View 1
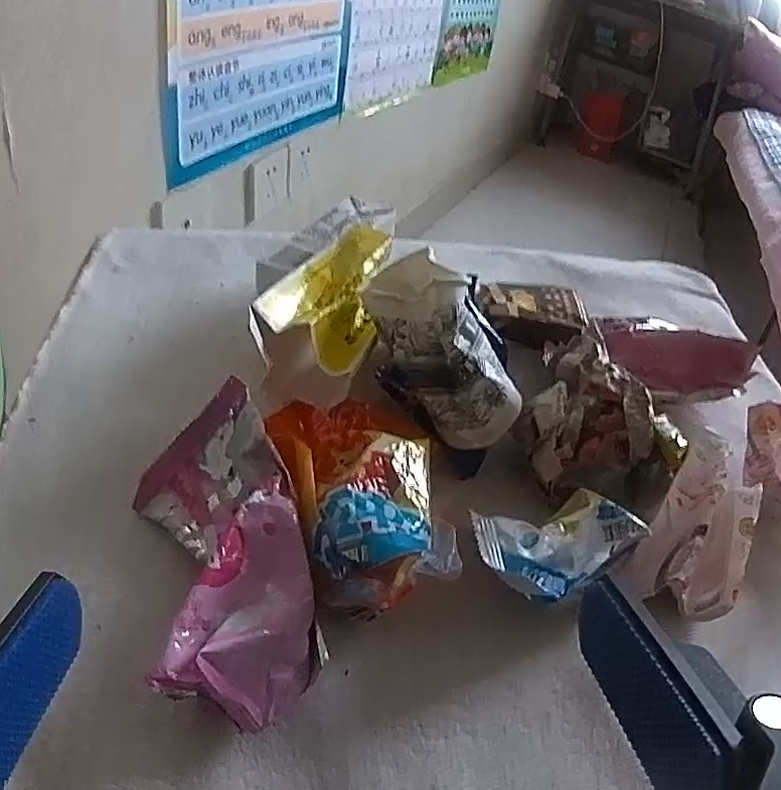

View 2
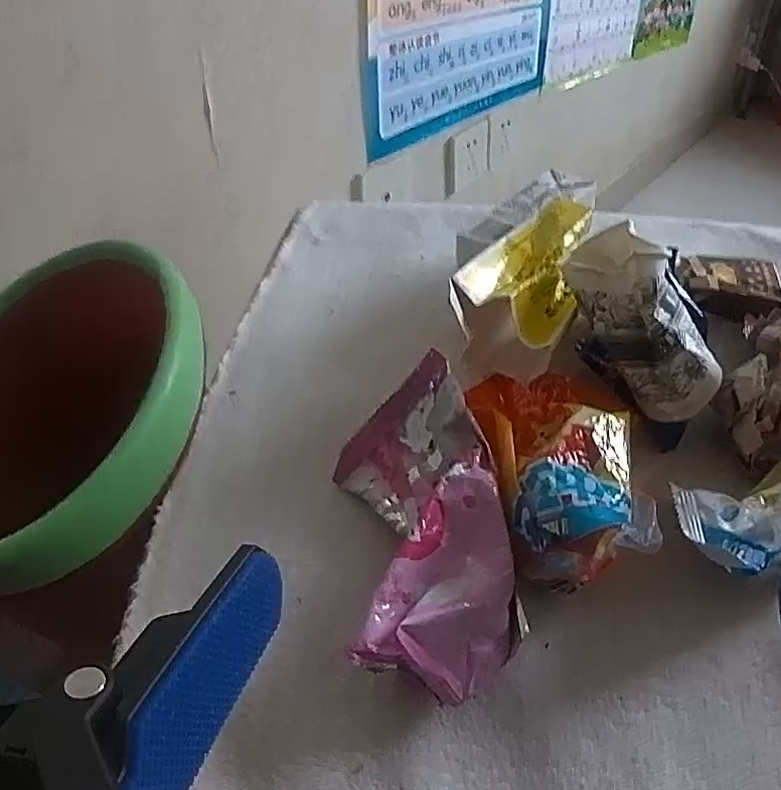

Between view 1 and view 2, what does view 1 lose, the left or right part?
Left
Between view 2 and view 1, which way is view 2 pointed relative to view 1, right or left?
Left
